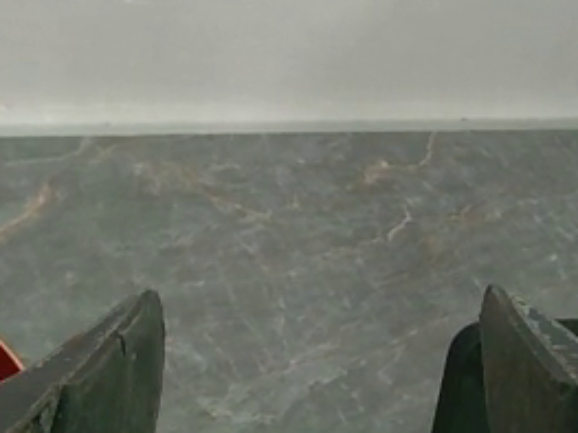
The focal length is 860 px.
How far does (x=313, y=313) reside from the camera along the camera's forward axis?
0.607 metres

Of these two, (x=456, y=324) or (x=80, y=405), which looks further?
(x=456, y=324)

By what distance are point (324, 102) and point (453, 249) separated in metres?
0.189

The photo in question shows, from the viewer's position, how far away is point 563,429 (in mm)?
97

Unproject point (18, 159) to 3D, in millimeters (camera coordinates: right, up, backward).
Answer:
(-205, 44, -664)

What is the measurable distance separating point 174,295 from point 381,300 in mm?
148

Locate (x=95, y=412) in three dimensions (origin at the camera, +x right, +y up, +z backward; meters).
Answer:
(-0.023, -0.024, -0.106)

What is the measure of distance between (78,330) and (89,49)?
0.237m

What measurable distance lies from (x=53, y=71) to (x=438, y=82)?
339 millimetres

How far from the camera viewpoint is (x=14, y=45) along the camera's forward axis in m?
0.662

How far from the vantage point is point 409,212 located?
2.295 feet

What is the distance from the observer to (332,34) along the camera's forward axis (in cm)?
72.4

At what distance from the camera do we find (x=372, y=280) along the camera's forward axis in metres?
0.637

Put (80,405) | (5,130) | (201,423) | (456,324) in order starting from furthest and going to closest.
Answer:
(5,130), (456,324), (201,423), (80,405)

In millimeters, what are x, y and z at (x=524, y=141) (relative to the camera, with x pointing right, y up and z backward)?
(221, 70, -797)

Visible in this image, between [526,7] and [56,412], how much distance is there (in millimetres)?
729

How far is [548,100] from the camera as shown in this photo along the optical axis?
33.06 inches

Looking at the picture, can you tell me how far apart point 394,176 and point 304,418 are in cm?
25.6

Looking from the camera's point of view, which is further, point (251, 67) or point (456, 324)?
point (251, 67)

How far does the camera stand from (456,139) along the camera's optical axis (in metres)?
0.781

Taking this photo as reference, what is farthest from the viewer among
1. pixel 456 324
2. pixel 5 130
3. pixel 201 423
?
pixel 5 130

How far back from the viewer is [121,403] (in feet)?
0.390

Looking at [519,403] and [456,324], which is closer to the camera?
[519,403]
